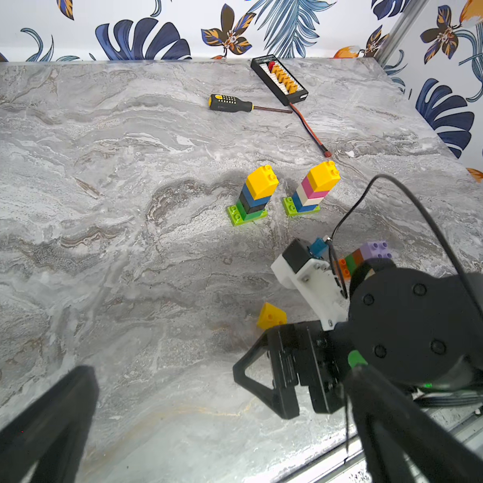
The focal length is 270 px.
Input: I need to line up with the yellow brick @ (263, 180). How far sideways?
Output: About 5.6 cm right.
Input: What forward advance puts the fingertips level with the yellow brick @ (263, 180)?
Output: Approx. 30.7 cm.
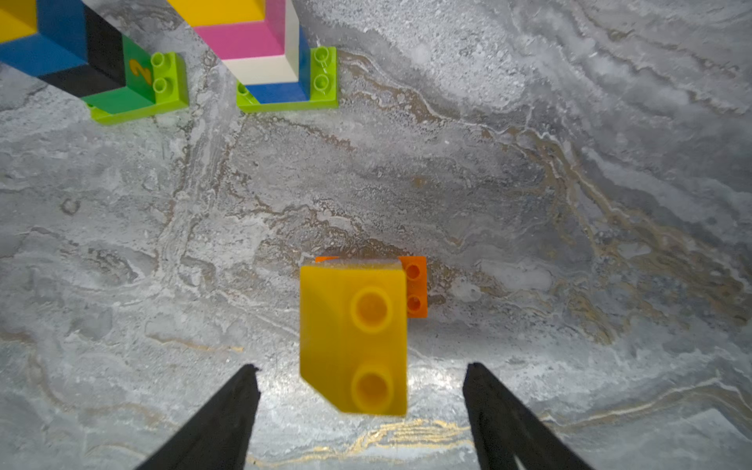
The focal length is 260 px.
Input: I need to line up with the lego @ (353, 296). How far sideways?
Output: About 0.3 cm left.
Input: What forward advance puts the fingertips level with the yellow brick @ (225, 17)?
Output: Approx. 6.1 cm.
